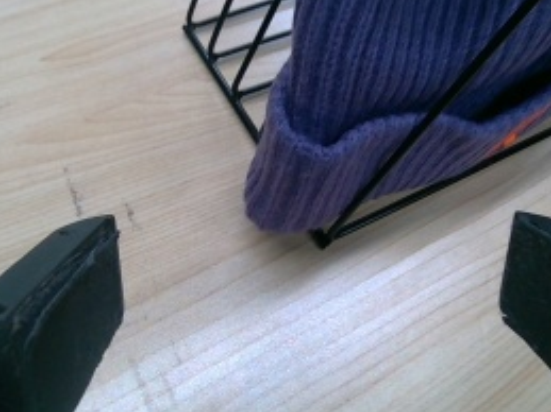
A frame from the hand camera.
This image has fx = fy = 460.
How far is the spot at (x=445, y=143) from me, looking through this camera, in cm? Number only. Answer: 17
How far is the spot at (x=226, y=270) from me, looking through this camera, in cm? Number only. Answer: 20
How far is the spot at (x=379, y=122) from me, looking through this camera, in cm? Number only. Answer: 15
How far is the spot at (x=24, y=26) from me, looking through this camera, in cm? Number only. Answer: 27
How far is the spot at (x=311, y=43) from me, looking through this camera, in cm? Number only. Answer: 13
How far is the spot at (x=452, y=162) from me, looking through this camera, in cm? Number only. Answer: 19
